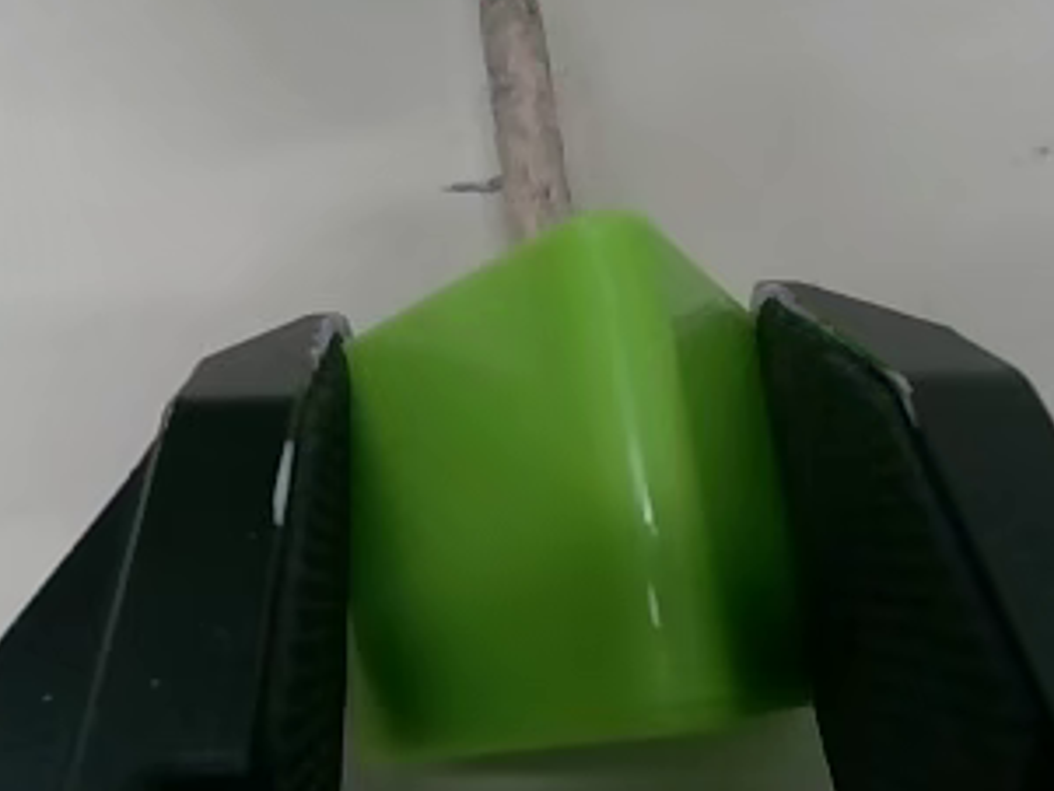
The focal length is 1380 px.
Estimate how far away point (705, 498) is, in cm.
7.9
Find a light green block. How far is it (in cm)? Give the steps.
Position in the image: (565, 467)
Endpoints: (534, 240), (589, 748)
Span in pixels = sqrt((589 - 534)^2 + (748 - 240)^2) = 511 px
Physical span ≈ 2.9 cm
Depth = focal length * physical span / span in pixels = 1380 * 2.9 / 511 = 7.8 cm
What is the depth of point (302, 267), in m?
0.106
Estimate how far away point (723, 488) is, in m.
0.081
